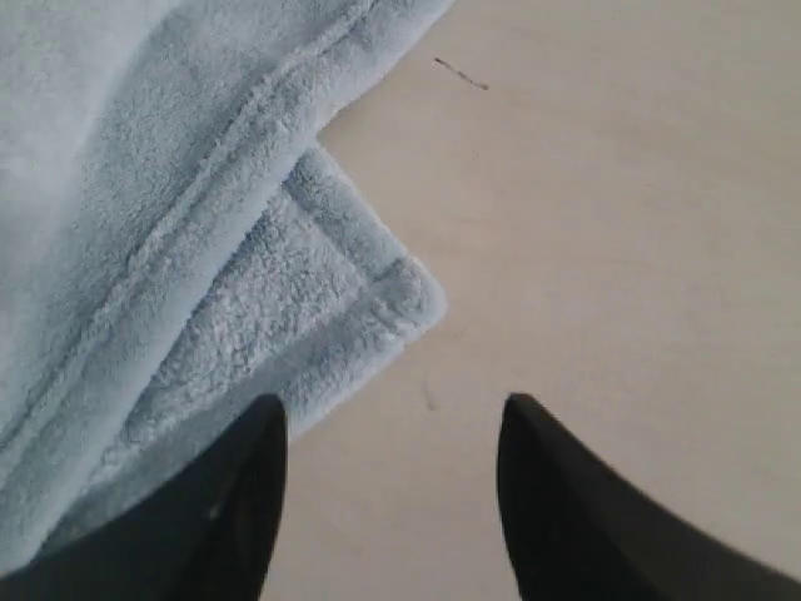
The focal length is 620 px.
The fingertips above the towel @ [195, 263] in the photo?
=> no
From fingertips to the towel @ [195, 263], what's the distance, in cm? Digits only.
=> 11.4
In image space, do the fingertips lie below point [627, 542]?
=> no
